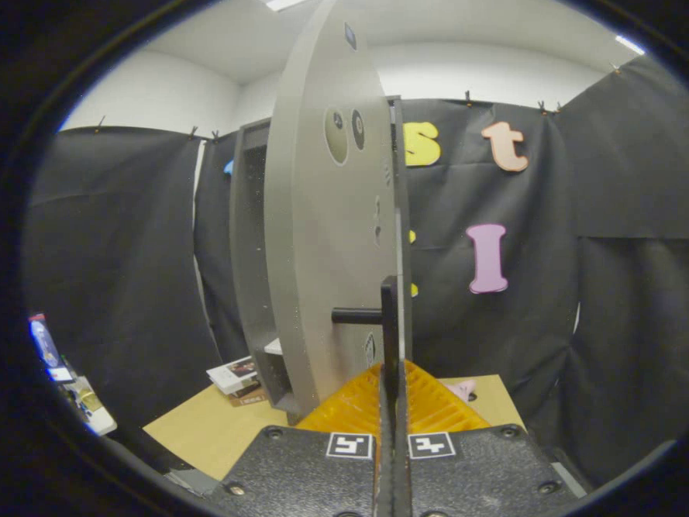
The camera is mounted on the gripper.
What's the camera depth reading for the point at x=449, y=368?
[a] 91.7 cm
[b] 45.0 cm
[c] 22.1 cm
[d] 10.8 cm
[a] 91.7 cm
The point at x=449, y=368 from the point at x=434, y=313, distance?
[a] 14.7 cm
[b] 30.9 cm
[b] 30.9 cm
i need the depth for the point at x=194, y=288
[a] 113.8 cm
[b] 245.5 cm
[a] 113.8 cm
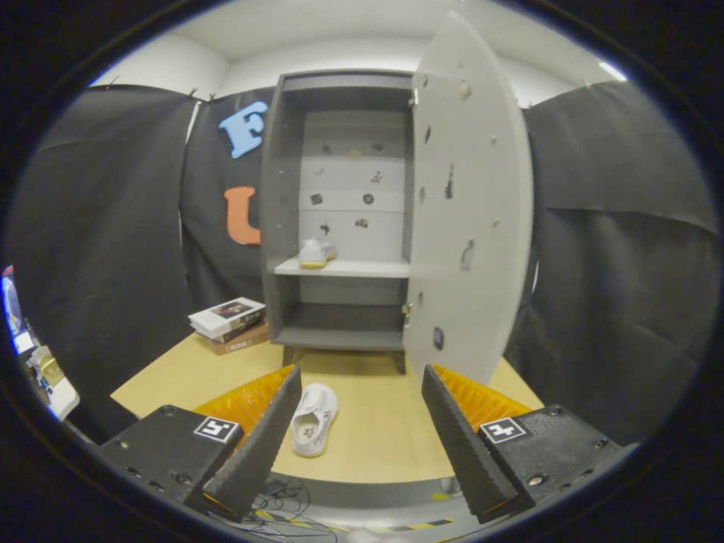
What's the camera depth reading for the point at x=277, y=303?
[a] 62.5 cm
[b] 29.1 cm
[a] 62.5 cm
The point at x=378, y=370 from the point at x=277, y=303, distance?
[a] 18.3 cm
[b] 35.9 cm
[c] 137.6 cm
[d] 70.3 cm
[b] 35.9 cm
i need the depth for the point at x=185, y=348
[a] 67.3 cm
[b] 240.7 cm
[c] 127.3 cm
[a] 67.3 cm
